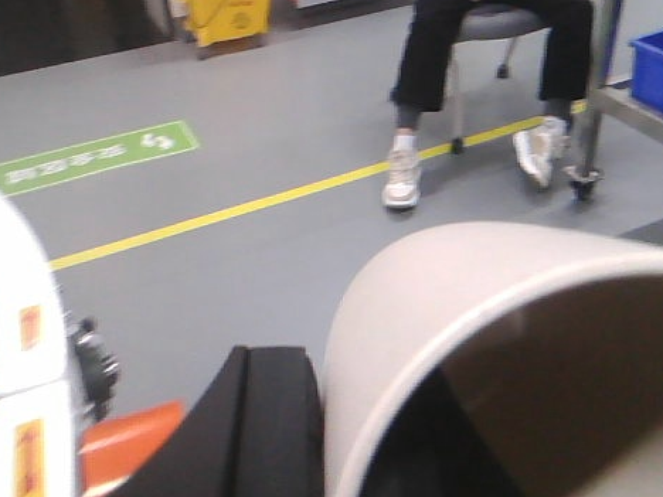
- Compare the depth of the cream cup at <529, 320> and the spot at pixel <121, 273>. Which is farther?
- The spot at pixel <121, 273>.
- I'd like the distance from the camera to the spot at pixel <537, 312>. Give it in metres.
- 0.153 metres.
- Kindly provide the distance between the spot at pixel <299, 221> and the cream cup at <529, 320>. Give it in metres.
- 2.095 metres.
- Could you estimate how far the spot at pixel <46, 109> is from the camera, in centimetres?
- 311.3 centimetres.
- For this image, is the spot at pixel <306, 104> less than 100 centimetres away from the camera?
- No.
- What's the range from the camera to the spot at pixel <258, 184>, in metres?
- 2.455 metres.
